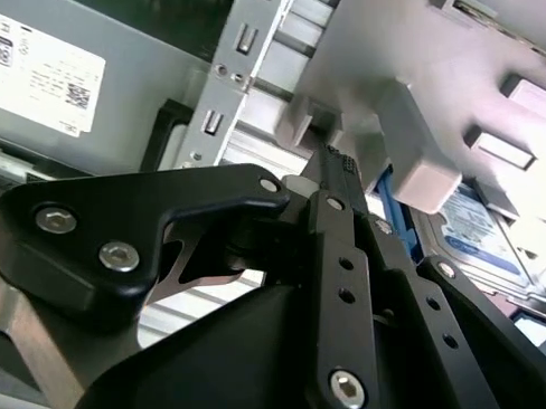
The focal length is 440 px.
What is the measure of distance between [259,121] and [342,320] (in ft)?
1.006

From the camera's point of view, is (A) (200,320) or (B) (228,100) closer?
(A) (200,320)

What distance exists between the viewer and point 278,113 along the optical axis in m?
0.364

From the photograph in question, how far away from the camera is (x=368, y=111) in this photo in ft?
1.146

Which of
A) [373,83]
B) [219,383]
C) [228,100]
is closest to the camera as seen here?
[219,383]

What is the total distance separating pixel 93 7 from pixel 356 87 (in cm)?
21.0

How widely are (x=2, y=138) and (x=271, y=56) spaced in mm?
196

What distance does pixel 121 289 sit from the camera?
7.1 cm

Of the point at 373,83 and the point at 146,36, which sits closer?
the point at 146,36

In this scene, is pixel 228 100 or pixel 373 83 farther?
pixel 373 83

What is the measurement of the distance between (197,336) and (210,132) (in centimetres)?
12.9

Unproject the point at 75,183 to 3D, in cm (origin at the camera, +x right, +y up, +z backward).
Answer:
(-3.8, 0.4, -8.7)

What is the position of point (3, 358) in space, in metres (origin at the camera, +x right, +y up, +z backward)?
(-0.051, -0.029, -0.087)

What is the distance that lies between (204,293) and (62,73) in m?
0.317

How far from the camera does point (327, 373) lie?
0.213ft

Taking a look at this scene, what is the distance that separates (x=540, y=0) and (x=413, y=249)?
0.660 ft

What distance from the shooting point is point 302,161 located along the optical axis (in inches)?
15.15

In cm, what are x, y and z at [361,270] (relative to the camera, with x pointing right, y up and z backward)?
(1.9, -1.4, -9.3)

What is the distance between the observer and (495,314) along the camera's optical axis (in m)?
0.104

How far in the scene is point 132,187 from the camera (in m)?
0.093

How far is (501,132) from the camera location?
34.5 cm

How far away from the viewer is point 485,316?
0.334ft

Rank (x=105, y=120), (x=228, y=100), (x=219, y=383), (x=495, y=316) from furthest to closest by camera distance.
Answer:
(x=105, y=120) > (x=228, y=100) > (x=495, y=316) > (x=219, y=383)
